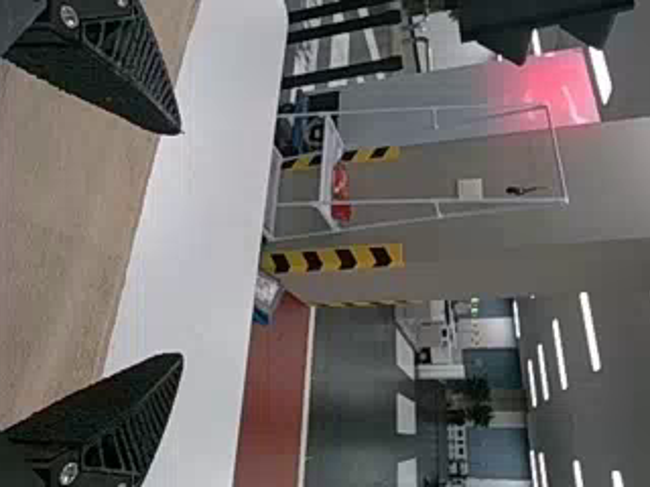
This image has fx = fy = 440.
The point at (x=61, y=220) or the point at (x=586, y=181), farther from camera?
Answer: point at (x=586, y=181)
depth check: the point at (x=191, y=169) beyond the point at (x=441, y=191)?
Answer: nope
quick q: the point at (x=388, y=293) farther from cam than the point at (x=559, y=187)?
Answer: yep
Distance between the point at (x=441, y=191) and the point at (x=559, y=187) please
In meters, please. Roughly is fine. Number only.
Answer: 0.6
From this vantage point, how far off is the point at (x=569, y=207), in meters? Roughly is fine. Number only.
Answer: 2.0
Find the real distance, not the image one, between the point at (x=191, y=169) and the point at (x=586, y=181). In meters, please. Roughly is fine. Number only.
Answer: 2.1
